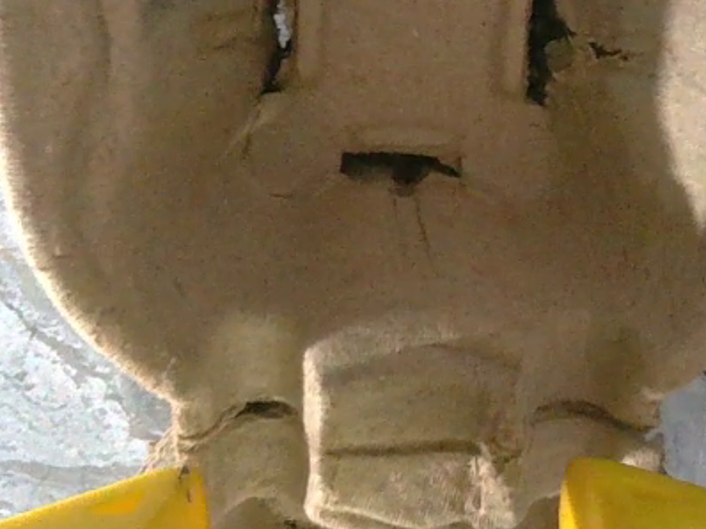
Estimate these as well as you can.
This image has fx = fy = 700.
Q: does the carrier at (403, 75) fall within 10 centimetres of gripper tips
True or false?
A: true
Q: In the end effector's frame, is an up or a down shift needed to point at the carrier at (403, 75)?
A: up
